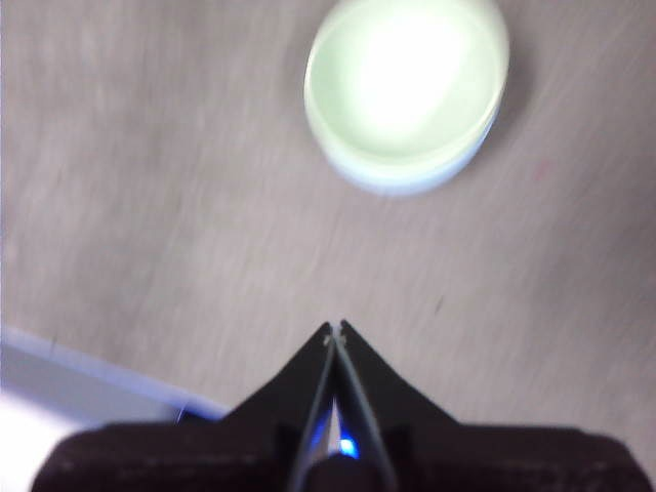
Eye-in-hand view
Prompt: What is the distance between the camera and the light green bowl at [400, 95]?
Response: Around 40.7 centimetres.

